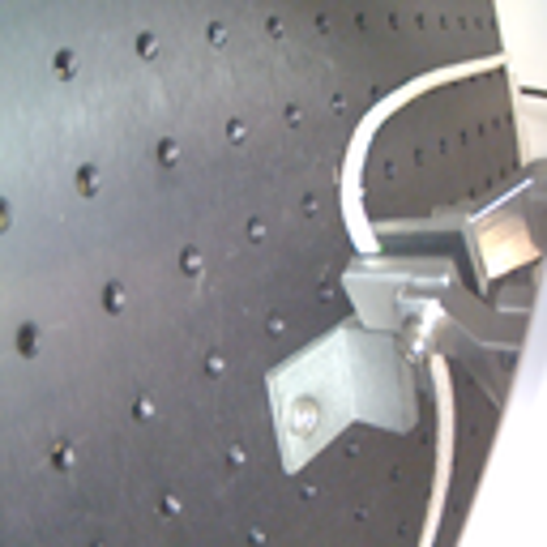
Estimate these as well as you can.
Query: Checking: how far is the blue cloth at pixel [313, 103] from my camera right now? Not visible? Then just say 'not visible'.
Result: not visible
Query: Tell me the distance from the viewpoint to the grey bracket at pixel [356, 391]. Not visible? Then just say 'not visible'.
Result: 16.6 cm
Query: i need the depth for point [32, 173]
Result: 10.3 cm
